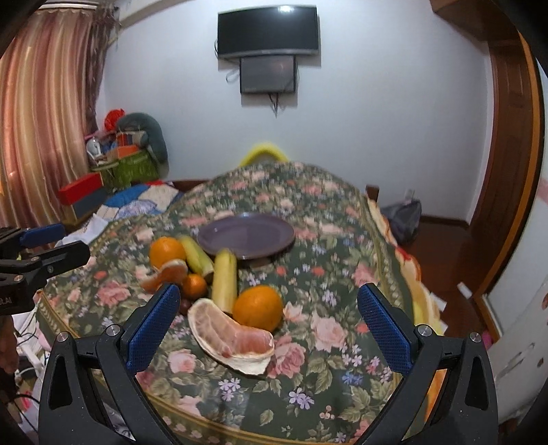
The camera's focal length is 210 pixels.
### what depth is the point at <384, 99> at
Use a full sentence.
Measured from the camera, the point at <384, 99> is 118.0 cm away.

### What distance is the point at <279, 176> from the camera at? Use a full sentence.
The distance between the lens and the point at <279, 176> is 72.7 cm.

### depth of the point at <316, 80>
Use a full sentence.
The estimated depth of the point at <316, 80> from the camera is 121.7 cm.

